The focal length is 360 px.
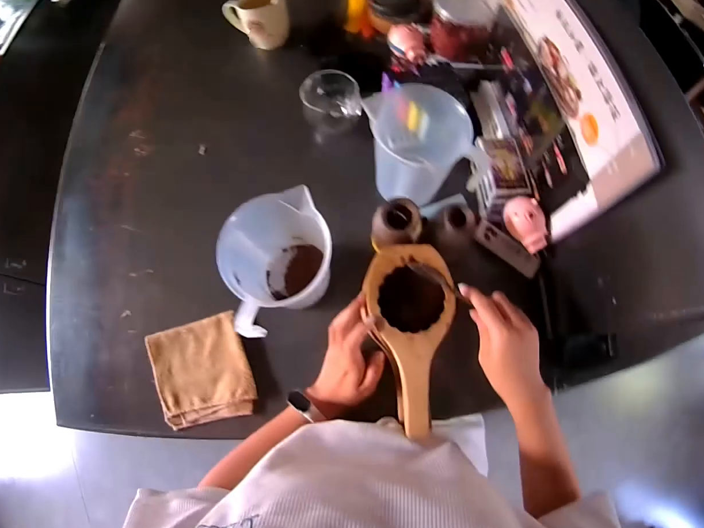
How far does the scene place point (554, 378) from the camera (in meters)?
0.45

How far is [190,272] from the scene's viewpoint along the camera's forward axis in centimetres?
53.3

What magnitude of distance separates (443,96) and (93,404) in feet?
2.34

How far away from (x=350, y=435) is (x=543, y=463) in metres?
0.22

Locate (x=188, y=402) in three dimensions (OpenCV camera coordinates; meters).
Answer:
(-0.238, 0.201, 0.449)

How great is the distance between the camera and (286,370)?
0.47 metres

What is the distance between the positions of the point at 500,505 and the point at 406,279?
257 millimetres

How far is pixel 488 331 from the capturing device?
1.112ft

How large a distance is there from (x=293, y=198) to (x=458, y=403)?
448 millimetres

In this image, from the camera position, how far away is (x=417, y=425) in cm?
35.7

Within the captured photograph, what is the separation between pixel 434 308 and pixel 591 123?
27.4 centimetres

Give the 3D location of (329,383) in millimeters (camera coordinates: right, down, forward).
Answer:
(-26, 147, 420)

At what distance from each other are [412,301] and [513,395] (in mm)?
154

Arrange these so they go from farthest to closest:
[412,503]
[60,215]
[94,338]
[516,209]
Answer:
[60,215], [94,338], [516,209], [412,503]

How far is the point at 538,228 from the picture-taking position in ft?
1.39

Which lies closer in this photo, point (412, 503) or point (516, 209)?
point (412, 503)

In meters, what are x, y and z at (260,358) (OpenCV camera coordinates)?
(-0.128, 0.133, 0.476)

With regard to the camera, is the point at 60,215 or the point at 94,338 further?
the point at 60,215

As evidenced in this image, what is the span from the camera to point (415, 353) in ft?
1.22

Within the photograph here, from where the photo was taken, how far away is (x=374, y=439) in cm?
34.8

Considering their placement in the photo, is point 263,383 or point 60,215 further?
point 60,215

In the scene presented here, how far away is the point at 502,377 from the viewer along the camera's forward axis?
33.0 cm

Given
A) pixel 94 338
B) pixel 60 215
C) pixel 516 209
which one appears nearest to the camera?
pixel 516 209
